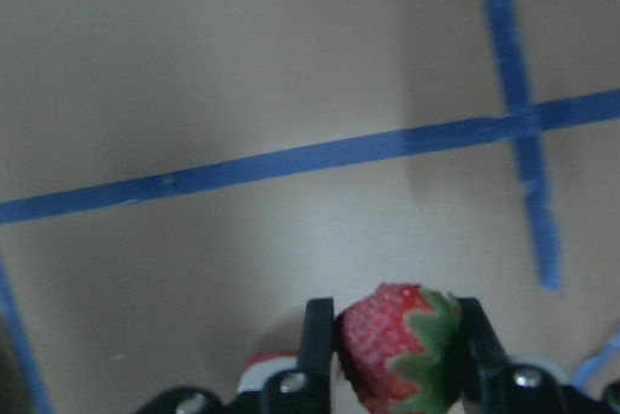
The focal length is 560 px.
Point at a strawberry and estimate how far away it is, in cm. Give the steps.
Position in the image: (395, 335)
Edges: (337, 349), (450, 353)
Apparent size = √((450 − 337)² + (353 − 349)²) = 113 px
Physical size ≈ 2.7 cm
Depth = focal length × physical size / apparent size = 560 × 2.7 / 113 = 13.4 cm
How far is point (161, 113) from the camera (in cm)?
21.8
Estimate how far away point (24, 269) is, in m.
0.247
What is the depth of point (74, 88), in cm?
22.3
